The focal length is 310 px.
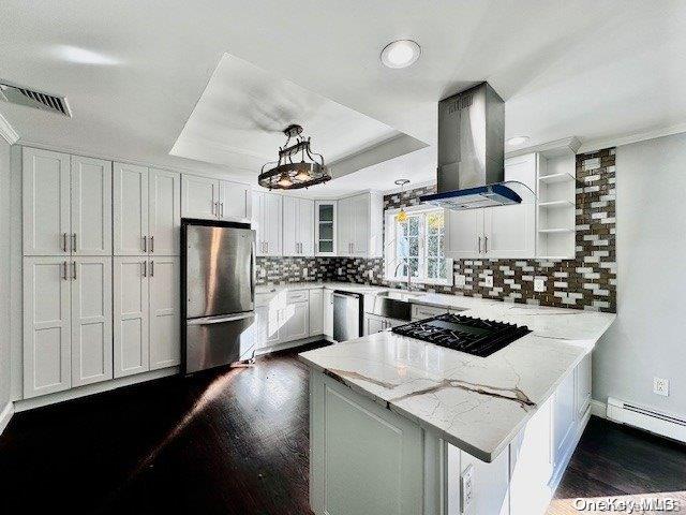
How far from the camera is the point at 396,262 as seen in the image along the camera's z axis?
14.3 ft

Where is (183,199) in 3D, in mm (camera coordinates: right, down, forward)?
(-1749, -642, 3363)

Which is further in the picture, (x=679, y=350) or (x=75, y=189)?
(x=75, y=189)

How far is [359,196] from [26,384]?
3.96 meters

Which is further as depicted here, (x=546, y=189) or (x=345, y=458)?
(x=546, y=189)

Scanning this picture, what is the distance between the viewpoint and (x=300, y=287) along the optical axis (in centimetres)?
447

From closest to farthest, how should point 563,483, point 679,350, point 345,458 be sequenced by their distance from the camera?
1. point 345,458
2. point 563,483
3. point 679,350

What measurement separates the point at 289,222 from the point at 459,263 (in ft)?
8.02

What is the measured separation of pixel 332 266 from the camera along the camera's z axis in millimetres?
5332

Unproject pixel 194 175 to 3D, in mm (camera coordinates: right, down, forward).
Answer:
(-1666, -920, 3436)

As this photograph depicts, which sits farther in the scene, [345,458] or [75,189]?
[75,189]

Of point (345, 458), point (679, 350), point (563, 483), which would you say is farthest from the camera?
point (679, 350)

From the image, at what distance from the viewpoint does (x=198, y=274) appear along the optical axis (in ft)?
10.8

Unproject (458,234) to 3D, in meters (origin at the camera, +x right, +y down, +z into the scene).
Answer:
(1.19, -0.24, 3.16)

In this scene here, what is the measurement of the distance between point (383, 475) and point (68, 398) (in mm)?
3188

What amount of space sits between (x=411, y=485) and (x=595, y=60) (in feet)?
6.62

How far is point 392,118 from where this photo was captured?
6.75ft

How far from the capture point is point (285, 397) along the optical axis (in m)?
2.86

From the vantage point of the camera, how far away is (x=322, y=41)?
1328 mm

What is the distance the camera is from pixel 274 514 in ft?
5.26

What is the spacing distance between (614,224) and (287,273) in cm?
393

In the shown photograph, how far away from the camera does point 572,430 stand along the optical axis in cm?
203

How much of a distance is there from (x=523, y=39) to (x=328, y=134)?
5.41 ft
